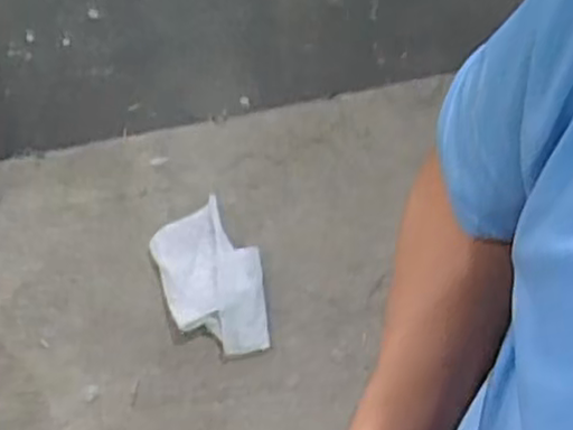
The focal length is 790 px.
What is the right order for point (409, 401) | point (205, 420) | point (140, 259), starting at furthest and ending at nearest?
point (140, 259) > point (205, 420) > point (409, 401)

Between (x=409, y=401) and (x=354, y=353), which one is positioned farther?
(x=354, y=353)

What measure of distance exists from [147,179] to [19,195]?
0.812 ft

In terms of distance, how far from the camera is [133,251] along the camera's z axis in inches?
60.76

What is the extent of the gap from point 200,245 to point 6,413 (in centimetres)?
44.4

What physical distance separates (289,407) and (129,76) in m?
0.749

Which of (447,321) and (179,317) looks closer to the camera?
(447,321)

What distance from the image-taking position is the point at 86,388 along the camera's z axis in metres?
1.390

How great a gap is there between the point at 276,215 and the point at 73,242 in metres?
0.403

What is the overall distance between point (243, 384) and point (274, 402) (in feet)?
0.209

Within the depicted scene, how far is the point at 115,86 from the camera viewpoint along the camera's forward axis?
5.275 ft

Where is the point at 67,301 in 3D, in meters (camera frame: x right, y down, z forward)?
(-0.408, 0.162, 1.478)

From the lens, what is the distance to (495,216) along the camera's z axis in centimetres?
42.0

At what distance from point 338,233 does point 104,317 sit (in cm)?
46.4

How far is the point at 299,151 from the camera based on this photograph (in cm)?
162.3

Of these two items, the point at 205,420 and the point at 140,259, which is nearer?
the point at 205,420

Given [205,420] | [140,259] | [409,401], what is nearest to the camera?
[409,401]

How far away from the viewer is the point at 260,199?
154.2cm

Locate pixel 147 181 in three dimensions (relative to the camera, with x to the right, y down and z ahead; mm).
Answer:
(-279, -66, 1584)

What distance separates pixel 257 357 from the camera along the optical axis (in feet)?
4.692

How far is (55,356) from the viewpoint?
143.3cm

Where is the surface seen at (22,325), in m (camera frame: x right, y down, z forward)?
(-0.485, 0.203, 1.461)

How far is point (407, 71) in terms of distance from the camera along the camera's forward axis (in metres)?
1.830
